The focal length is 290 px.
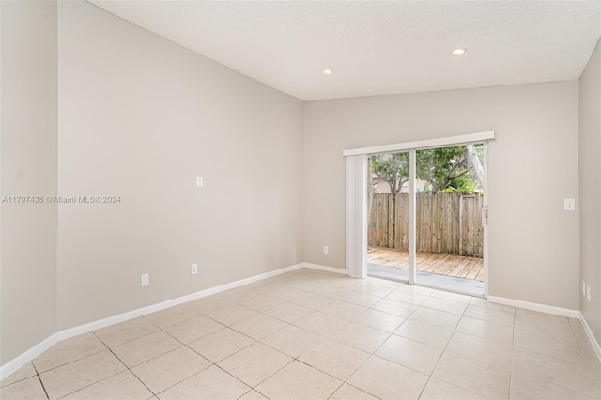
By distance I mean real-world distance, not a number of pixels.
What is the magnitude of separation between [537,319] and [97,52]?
16.4ft

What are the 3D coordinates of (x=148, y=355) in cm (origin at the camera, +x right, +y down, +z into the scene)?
(-117, 120, 225)

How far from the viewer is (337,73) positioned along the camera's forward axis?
143 inches

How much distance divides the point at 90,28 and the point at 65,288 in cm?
231

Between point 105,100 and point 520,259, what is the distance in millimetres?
4672

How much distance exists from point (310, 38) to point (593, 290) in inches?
134

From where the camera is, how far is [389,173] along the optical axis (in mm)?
4477

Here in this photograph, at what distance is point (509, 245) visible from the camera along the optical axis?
11.1 ft

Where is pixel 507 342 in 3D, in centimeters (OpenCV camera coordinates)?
(177, 122, 249)

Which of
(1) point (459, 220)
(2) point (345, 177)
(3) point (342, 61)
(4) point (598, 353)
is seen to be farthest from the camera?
(2) point (345, 177)

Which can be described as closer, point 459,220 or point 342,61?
point 342,61

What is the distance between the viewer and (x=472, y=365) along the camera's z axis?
213 centimetres

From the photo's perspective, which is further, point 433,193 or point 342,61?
point 433,193

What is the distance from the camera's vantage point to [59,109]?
2.46 metres

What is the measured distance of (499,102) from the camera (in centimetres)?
344

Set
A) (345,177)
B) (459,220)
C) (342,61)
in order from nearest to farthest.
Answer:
(342,61)
(459,220)
(345,177)

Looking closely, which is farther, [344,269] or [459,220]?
[344,269]

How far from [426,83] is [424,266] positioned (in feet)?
8.18

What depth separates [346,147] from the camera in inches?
185

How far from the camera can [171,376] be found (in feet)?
6.50

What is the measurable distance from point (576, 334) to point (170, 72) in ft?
15.7

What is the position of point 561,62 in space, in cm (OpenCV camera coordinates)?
(248, -131, 277)

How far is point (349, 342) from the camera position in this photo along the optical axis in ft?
8.13
